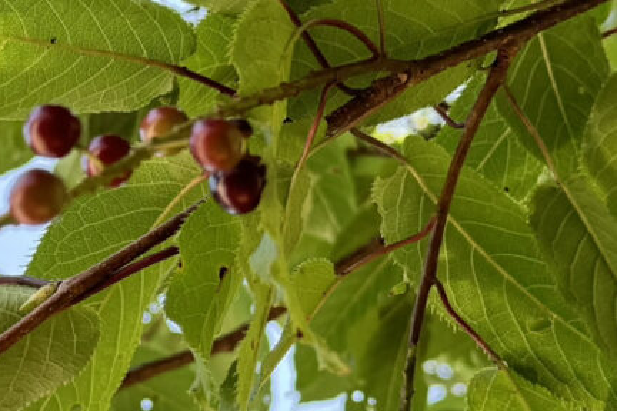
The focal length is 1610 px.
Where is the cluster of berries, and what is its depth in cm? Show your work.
Location: (110, 150)
Edge pixels: (19, 179), (259, 159)
Span in the image = sqrt((259 - 19)^2 + (179 - 159)^2) = 241 px
Real span ≈ 3.8 cm
Distance from the camera = focal length * real span / span in the image = 1610 * 3.8 / 241 = 25.4 cm
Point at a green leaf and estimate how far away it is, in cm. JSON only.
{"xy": [93, 390], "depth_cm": 34.0}
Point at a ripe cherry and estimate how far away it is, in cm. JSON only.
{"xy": [239, 186], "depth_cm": 25.2}
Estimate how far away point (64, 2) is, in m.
0.315
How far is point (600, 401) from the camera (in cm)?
33.6
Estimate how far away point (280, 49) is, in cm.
27.5
